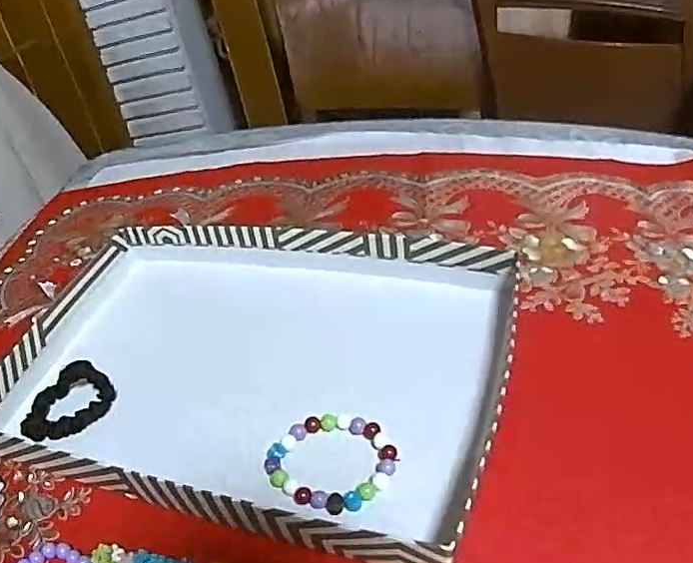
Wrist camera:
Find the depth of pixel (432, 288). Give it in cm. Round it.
44

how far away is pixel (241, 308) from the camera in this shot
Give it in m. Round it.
0.45

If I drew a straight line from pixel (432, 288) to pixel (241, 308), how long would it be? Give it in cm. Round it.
14

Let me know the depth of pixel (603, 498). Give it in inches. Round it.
12

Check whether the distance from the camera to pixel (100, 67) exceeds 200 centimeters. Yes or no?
No

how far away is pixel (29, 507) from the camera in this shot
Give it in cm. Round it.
32

